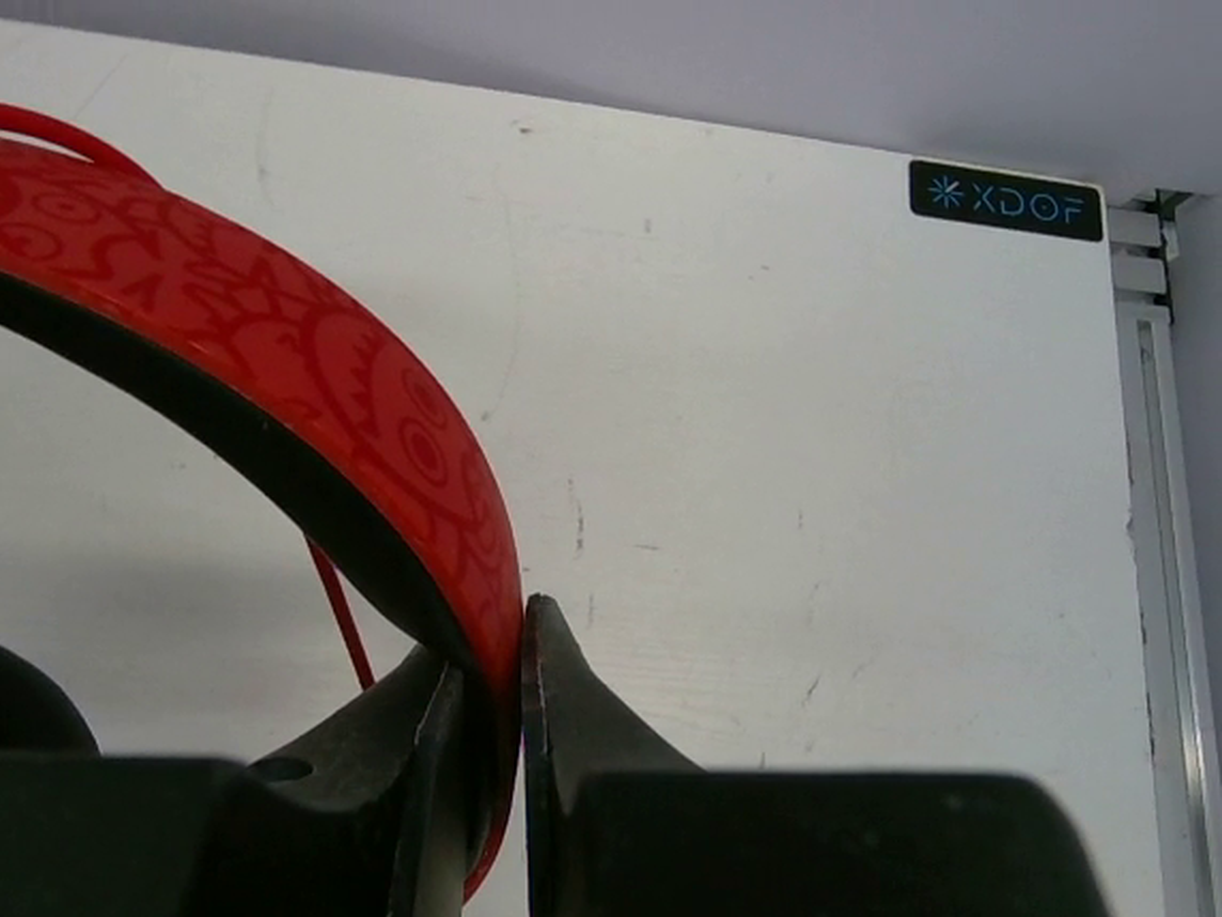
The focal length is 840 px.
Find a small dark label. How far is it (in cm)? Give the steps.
Location: (945, 191)
Opposite edges: (911, 187), (1102, 215)
Apparent size = √((1102 - 911)² + (215 - 187)²) = 193 px
Real size ≈ 10.9 cm
Depth = focal length · real size / apparent size = 840 · 10.9 / 193 = 47.4 cm
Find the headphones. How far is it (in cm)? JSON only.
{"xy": [65, 246], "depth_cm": 8.6}
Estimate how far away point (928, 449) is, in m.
0.411
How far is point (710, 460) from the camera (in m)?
0.399
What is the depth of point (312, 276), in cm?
10.4
